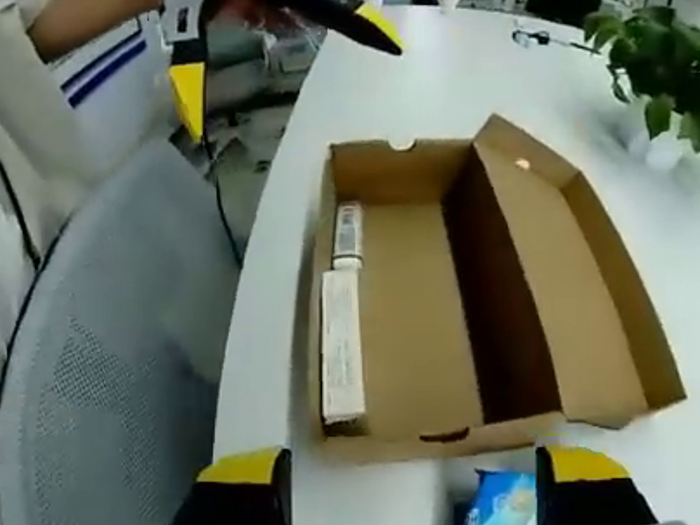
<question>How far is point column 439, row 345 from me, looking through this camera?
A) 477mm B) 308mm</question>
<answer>B</answer>
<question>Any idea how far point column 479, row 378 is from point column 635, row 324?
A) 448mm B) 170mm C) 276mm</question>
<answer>B</answer>
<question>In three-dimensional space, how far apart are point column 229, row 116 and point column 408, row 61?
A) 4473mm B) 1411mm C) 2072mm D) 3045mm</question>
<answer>B</answer>
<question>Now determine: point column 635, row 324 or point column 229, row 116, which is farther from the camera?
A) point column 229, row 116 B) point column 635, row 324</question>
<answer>A</answer>
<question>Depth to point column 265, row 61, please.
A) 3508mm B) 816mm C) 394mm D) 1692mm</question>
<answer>D</answer>
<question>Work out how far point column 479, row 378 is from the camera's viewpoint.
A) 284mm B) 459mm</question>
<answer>A</answer>
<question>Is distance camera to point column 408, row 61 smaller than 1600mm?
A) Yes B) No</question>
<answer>A</answer>
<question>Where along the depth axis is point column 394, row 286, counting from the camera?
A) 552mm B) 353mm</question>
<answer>B</answer>
